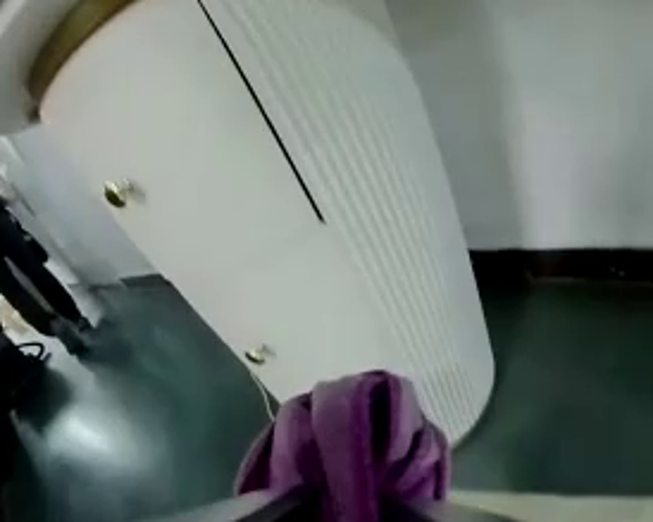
What's the distance to pixel <117, 36> from the camera position?
around 22.2 cm
Looking at this photo, what's the depth of pixel <17, 170>?
around 220.0 cm
What's the camera's distance to pixel <604, 87>?
around 48.8 cm
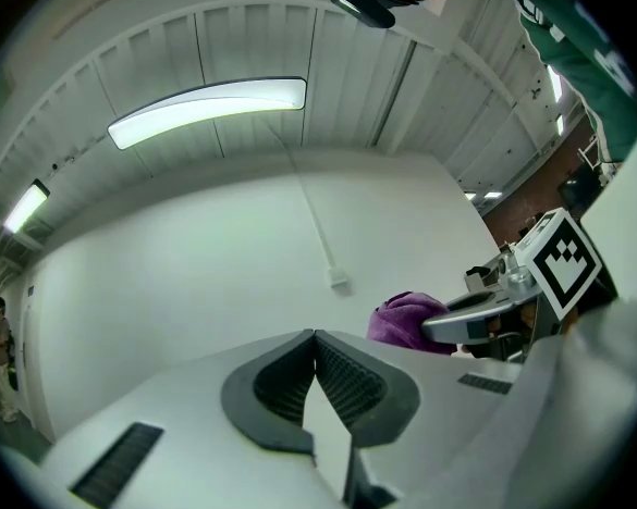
What's the distance to pixel <194, 179> from the camera position?
around 103.0 cm
Looking at this photo, what's the depth of pixel <326, 112>?
around 115.0 cm
What's the camera's distance to pixel <418, 277>?
around 95.0 cm
